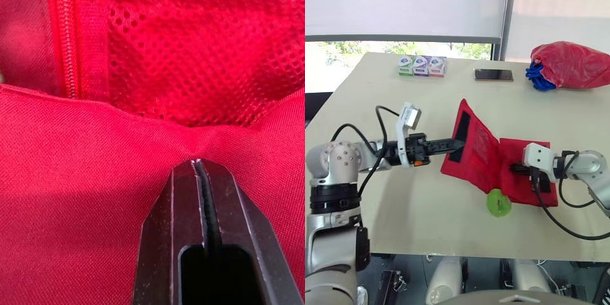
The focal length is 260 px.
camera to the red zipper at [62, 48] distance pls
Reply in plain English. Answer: It's about 9.4 cm away.
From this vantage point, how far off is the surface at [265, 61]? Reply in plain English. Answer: That's 10.3 cm.
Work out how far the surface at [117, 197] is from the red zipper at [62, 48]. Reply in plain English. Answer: Looks like 5.6 cm.
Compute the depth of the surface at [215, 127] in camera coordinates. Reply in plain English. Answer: Roughly 11.0 cm from the viewpoint.
